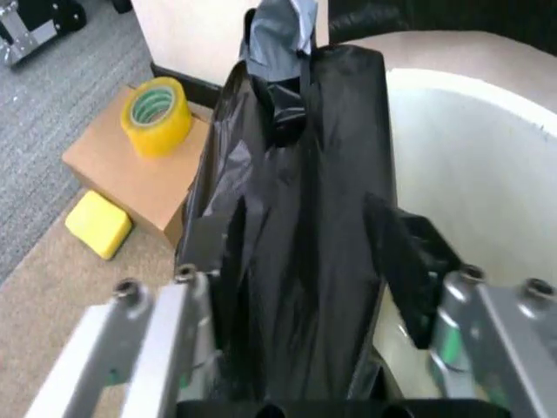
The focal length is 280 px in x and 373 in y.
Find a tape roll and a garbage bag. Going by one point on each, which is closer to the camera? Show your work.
Tape roll: at (163, 99), depth ≈ 53.7 cm
Garbage bag: at (525, 21), depth ≈ 27.0 cm
Depths: 27.0 < 53.7
Closer to the camera: garbage bag
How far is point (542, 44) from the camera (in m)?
0.275
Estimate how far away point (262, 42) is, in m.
0.169
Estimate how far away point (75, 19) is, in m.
0.942
